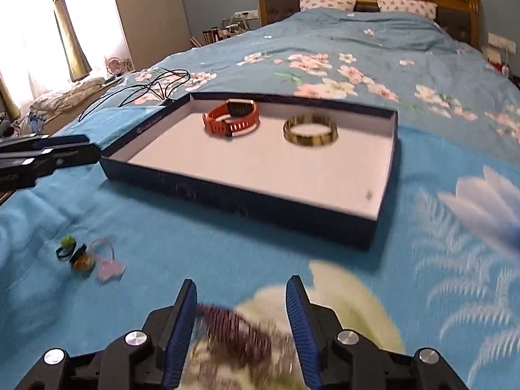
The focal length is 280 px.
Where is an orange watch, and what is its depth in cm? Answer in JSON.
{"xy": [241, 121], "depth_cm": 31.2}
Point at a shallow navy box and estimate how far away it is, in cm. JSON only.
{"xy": [327, 191], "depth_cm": 22.7}
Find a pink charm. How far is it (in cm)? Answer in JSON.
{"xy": [110, 269], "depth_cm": 20.3}
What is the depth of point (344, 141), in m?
0.278
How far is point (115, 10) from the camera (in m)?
1.773
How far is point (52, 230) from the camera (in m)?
0.254
